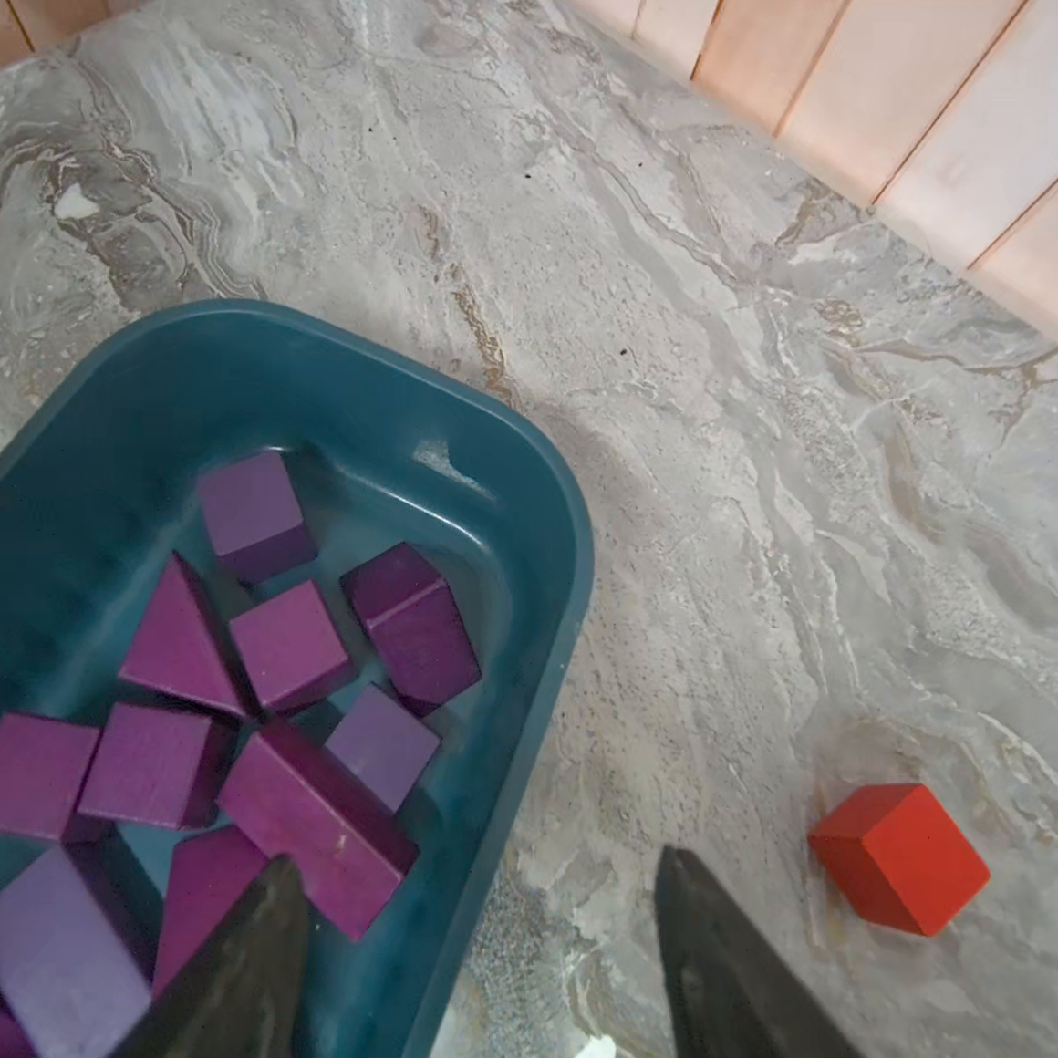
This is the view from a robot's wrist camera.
estimated width of the red cube	0.041 metres.
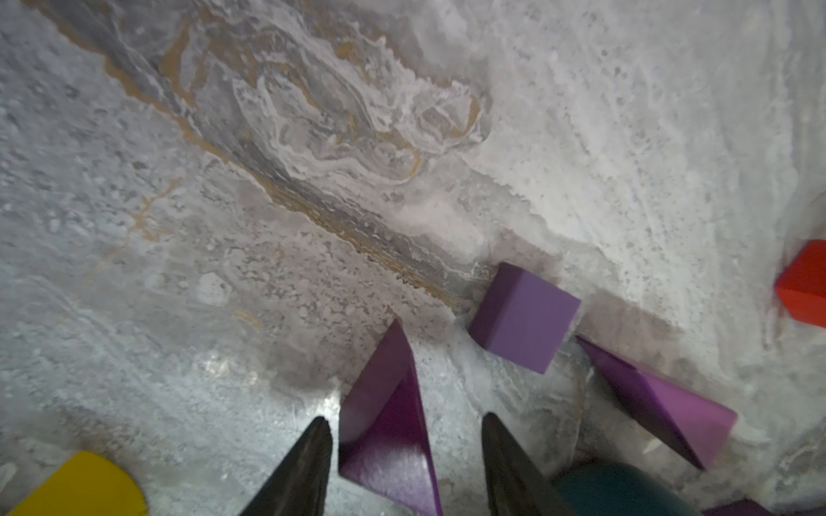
estimated width of the cube	0.032 metres.
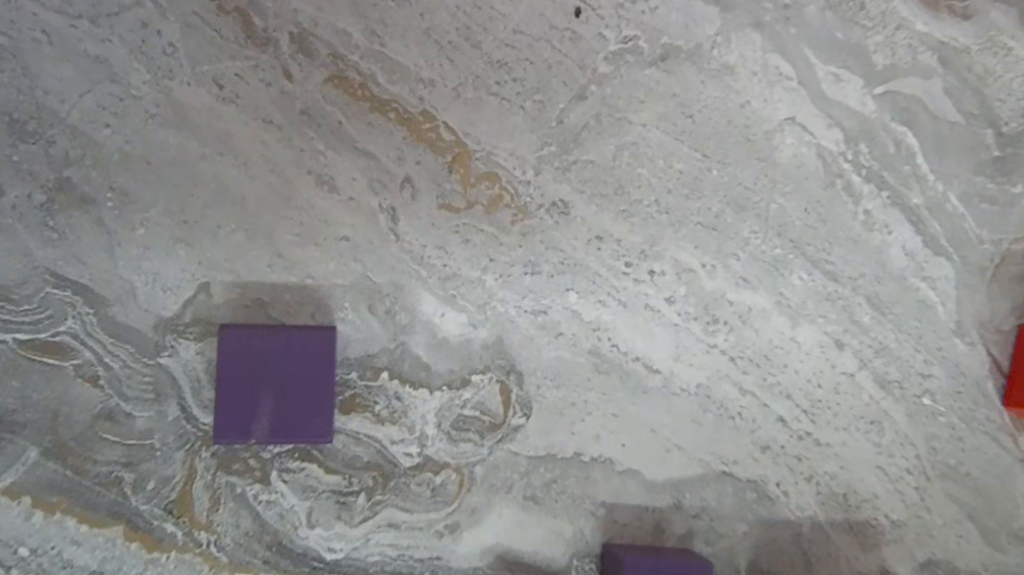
estimated width of the purple cube	0.030 metres.
